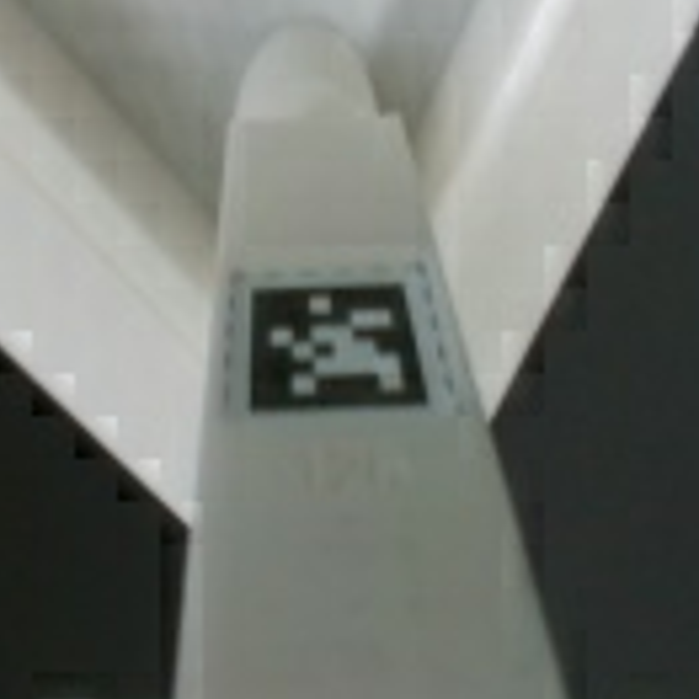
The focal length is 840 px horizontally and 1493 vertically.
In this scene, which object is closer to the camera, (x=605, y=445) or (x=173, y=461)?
(x=173, y=461)

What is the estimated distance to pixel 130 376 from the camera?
0.174 m

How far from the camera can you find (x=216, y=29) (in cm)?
18.2

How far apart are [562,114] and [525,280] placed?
0.020m

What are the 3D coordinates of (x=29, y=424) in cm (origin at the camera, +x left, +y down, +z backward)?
(7.9, 1.0, -20.3)

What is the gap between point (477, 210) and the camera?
0.169 metres

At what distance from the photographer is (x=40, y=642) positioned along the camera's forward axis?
22.0 centimetres

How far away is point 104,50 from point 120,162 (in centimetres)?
1.7

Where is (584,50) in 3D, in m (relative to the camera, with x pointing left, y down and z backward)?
(-0.044, -0.032, -0.162)

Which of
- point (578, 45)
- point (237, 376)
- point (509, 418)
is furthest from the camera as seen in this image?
point (509, 418)

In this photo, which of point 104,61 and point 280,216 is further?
point 104,61

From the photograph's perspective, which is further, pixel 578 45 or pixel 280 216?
pixel 578 45

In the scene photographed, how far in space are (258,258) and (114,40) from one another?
8.3 cm

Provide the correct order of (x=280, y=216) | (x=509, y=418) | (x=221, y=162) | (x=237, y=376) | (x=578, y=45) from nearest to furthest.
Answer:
(x=237, y=376) < (x=280, y=216) < (x=578, y=45) < (x=221, y=162) < (x=509, y=418)

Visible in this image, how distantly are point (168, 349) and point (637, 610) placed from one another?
0.447 feet

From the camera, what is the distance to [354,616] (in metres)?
0.070

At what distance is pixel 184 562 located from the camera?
0.218 metres

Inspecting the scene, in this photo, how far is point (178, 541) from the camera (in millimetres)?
216

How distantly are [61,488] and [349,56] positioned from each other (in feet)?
0.313

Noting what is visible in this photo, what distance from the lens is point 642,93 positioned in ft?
0.540

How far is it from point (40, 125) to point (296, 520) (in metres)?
0.105

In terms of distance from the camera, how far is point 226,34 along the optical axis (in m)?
0.183

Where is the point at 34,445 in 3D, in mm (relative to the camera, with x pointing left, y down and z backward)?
(78, 13, -205)
